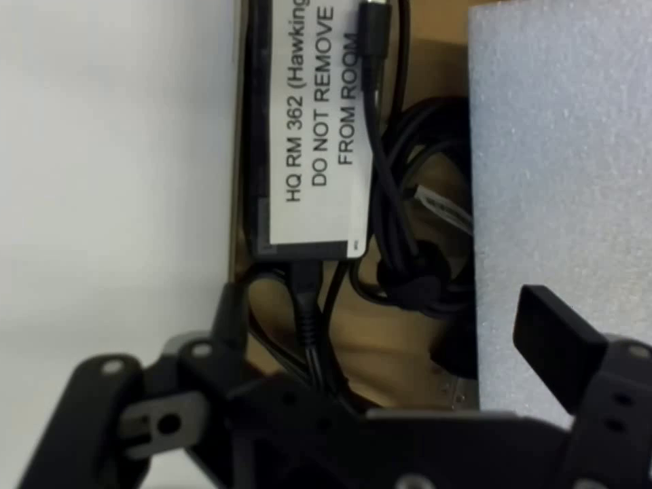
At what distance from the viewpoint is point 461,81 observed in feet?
0.73

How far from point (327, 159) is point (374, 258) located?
5.8cm

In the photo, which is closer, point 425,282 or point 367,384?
point 425,282

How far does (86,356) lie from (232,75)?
0.15 m

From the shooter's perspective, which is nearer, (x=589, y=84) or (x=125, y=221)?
(x=589, y=84)

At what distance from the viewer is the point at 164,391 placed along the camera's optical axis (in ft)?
0.35

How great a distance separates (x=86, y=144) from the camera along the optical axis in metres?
0.20

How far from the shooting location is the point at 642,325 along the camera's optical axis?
19.8 cm

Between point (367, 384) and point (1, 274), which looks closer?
point (1, 274)

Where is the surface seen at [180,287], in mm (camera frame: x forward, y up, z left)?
(228, -20, 68)

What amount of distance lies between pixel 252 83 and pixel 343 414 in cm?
13.4

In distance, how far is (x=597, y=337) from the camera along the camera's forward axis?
0.433ft

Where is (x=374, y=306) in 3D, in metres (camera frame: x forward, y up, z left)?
(0.245, -0.030, -0.023)

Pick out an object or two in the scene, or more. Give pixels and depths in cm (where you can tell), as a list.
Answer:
- white label (319,135): 18.9 cm
- tag (444,210): 22.0 cm
- brick (258,156): 18.8 cm
- cable (388,216)

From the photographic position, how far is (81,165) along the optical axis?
205 mm

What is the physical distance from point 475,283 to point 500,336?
24mm

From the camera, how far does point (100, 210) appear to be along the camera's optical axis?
0.21m

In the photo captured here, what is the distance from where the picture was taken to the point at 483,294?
8.32 inches
